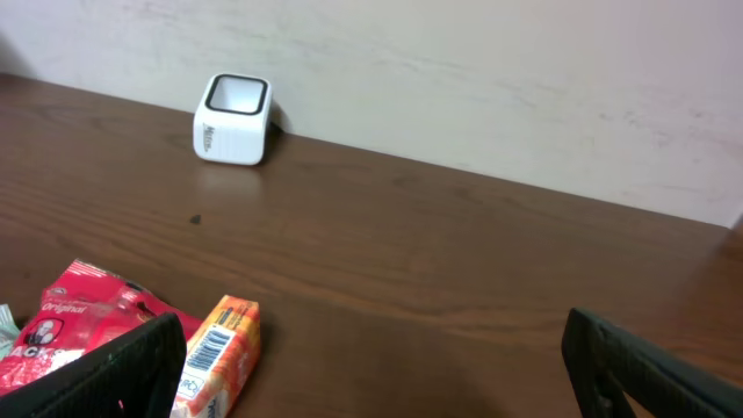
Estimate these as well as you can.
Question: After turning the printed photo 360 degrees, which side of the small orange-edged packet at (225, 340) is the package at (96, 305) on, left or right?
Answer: left

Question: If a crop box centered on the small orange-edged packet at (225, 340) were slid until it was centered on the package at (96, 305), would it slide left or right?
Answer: left

